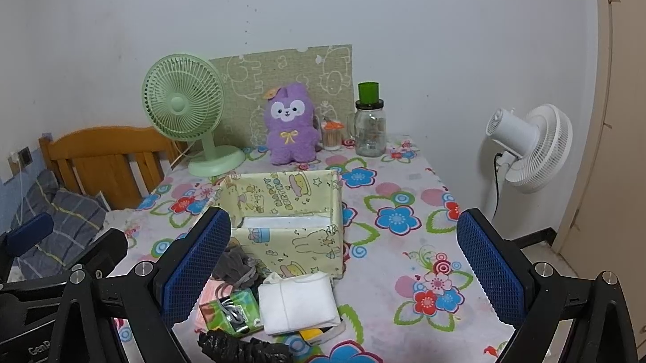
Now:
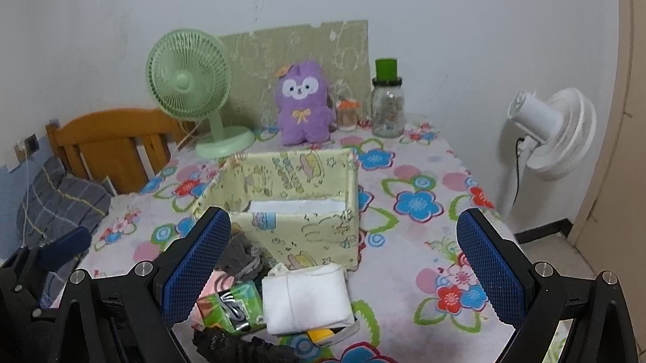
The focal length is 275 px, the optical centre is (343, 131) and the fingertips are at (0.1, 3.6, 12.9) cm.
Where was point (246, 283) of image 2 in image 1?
[244, 290]
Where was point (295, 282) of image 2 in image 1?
[288, 288]
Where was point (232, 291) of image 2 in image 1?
[232, 298]
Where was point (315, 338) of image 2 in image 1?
[306, 337]
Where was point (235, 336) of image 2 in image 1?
[236, 338]
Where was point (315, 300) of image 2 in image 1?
[306, 304]
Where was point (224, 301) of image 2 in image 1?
[225, 306]
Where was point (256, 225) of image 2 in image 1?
[252, 239]
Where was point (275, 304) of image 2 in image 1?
[270, 308]
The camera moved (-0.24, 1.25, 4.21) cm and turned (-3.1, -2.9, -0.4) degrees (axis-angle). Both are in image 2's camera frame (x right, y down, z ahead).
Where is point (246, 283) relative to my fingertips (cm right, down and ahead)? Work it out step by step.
Same point in image 1: (244, 290)
Lens distortion: too large to triangulate
Depth by eye ≈ 24.9 cm
Right of the camera ≈ -10.4 cm
Down from the camera ≈ 16.3 cm
Offset = (right, down, depth) − fingertips = (-10.4, 16.3, 24.9) − (0.1, 3.6, 12.9) = (-10.5, 12.7, 12.0) cm
Between the fingers? no
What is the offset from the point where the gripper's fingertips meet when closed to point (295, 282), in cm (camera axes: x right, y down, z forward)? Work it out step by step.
Same point in image 1: (288, 288)
Lens distortion: too large to triangulate
Depth by eye ≈ 24.1 cm
Right of the camera ≈ -4.7 cm
Down from the camera ≈ 15.0 cm
Offset = (right, down, depth) − fingertips = (-4.7, 15.0, 24.1) − (0.1, 3.6, 12.9) = (-4.8, 11.4, 11.2) cm
Between the fingers? no
